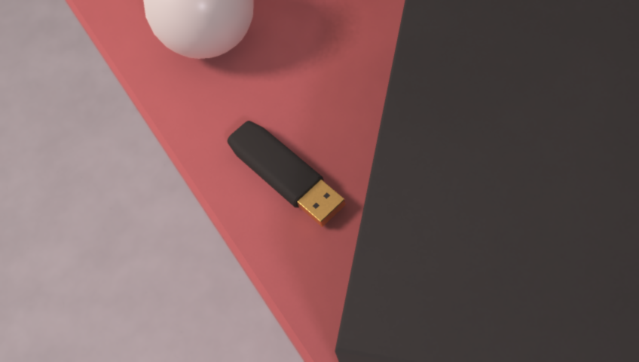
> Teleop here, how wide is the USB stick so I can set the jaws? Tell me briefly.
About 1.4cm, judging by the image.
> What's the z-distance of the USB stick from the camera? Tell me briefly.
It's about 24.8cm away.
